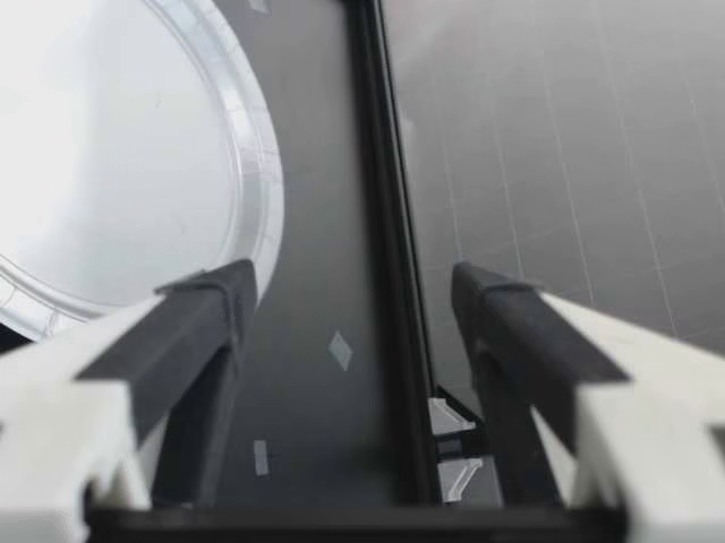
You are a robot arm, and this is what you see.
Q1. Please report the distance between the lens and the point at x=577, y=362.
A1. ~7.5 centimetres.

Q2. Depth to the point at x=538, y=69, please.
A2. ~57.6 centimetres.

Q3. Which is at less depth: the point at x=113, y=41 or the point at x=384, y=109?
A3. The point at x=113, y=41.

Q4. the point at x=252, y=250 vs the point at x=280, y=49, which is further away
A4. The point at x=280, y=49.

Q5. How far off is the point at x=360, y=260 from whoever took this picture?
A5. ~56.2 centimetres.

Q6. Estimate, in the real 3D scene, the distance from the point at x=113, y=41 to the point at x=384, y=109.
A6. ~27.5 centimetres.

